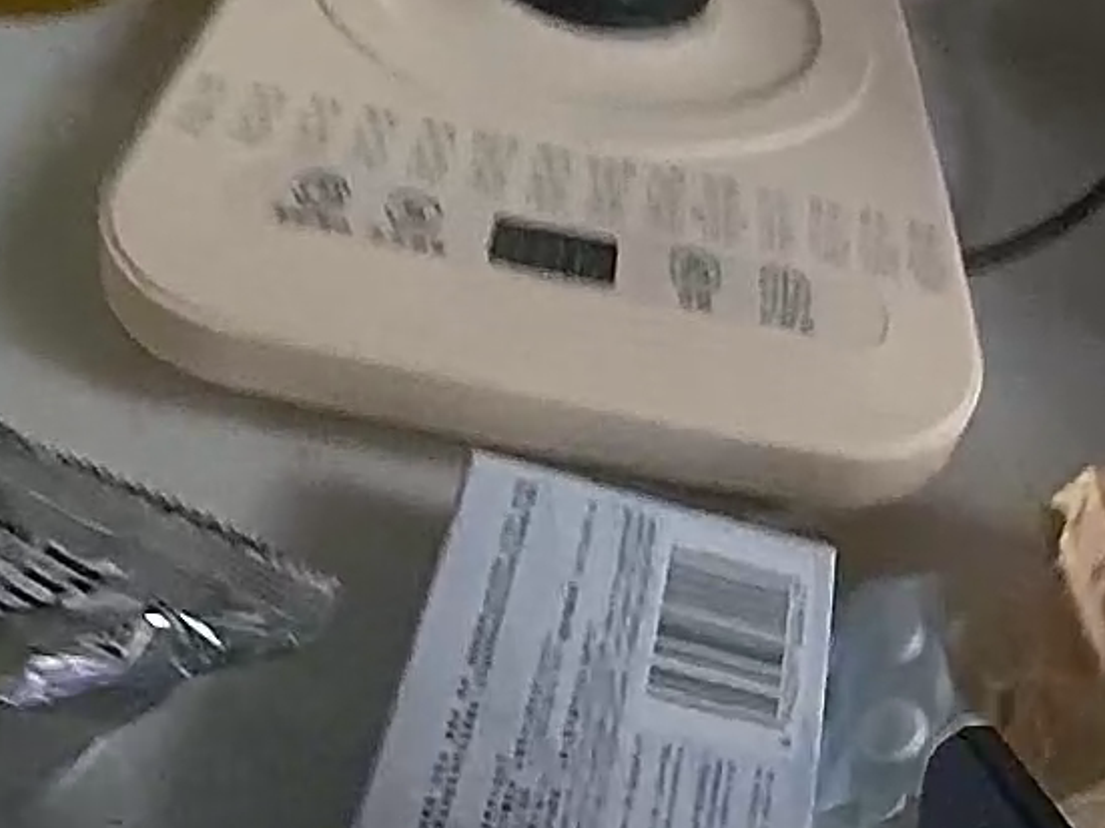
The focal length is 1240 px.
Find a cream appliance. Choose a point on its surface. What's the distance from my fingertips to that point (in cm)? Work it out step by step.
Where the fingertips would meet: at (438, 731), depth ≈ 13.1 cm
Cream appliance: at (548, 149), depth ≈ 24.9 cm
Ahead = object depth - fingertip depth = 24.9 - 13.1 = 11.8 cm
Right of the fingertips ≈ 2.2 cm
Down from the fingertips ≈ -8.8 cm
Total distance = √(ahead² + right² + down²) = √(11.8² + 2.2² + (-8.8)²) = 14.9 cm
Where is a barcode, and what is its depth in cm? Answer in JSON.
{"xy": [726, 620], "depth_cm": 18.4}
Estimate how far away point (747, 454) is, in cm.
20.8
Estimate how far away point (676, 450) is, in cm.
20.9
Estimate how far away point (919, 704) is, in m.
0.179
